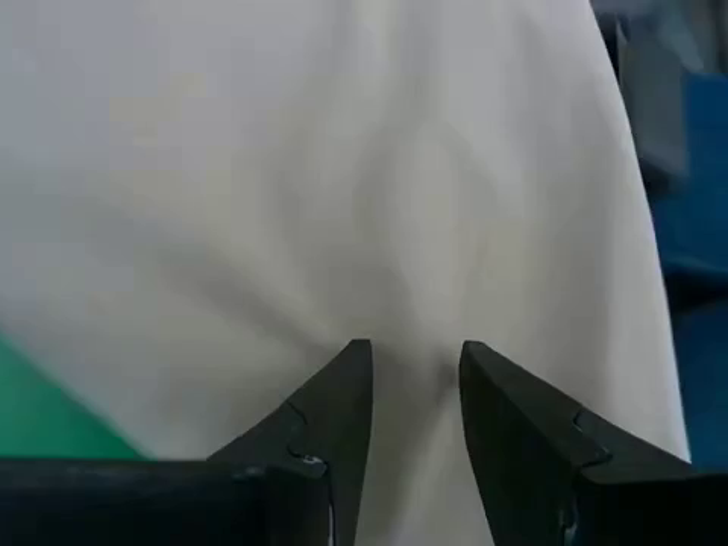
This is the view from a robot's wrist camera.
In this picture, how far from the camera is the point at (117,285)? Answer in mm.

That's 107 mm.

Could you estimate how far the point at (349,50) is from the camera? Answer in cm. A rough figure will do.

Roughly 12 cm from the viewpoint.

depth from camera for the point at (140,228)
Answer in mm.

107 mm.

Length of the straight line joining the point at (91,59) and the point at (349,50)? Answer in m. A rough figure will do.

About 0.06 m, straight-line.

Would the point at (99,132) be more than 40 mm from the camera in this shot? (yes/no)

yes

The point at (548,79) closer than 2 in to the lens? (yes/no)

no

